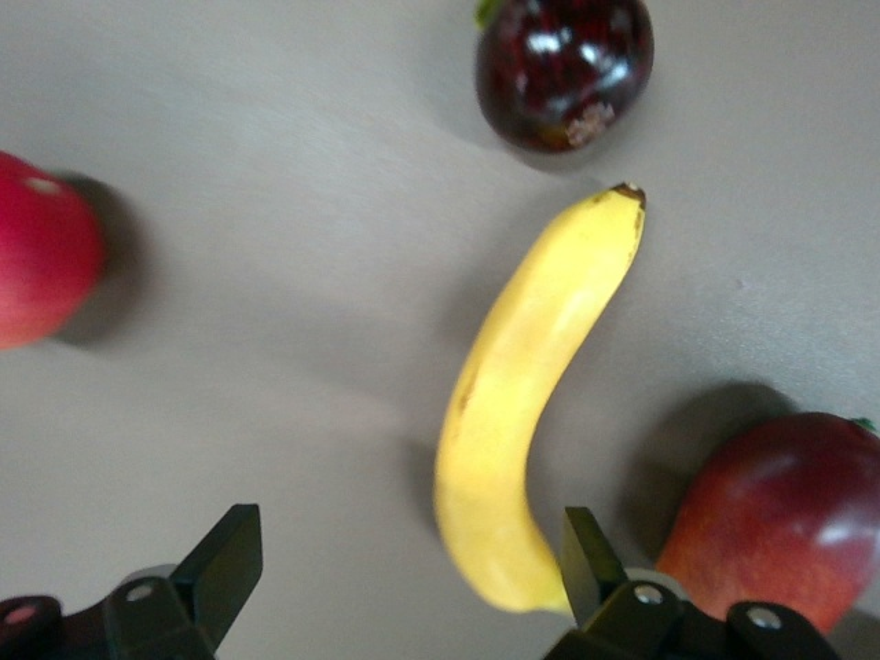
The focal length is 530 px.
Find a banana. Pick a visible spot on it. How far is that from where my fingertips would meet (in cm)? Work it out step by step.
Where the fingertips would meet: pixel (411, 537), depth: about 16.4 cm
Banana: pixel (542, 316), depth: about 19.9 cm
Ahead = object depth - fingertip depth = 19.9 - 16.4 = 3.5 cm
Right of the fingertips: about 4.7 cm
Down from the fingertips: about -6.9 cm
Distance = sqrt(ahead^2 + right^2 + down^2) = sqrt(3.5^2 + 4.7^2 + (-6.9)^2) = 9.1 cm
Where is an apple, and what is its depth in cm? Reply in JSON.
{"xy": [777, 523], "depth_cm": 18.8}
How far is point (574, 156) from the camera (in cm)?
22.3
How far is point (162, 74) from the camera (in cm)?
22.9
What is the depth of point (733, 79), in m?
0.212
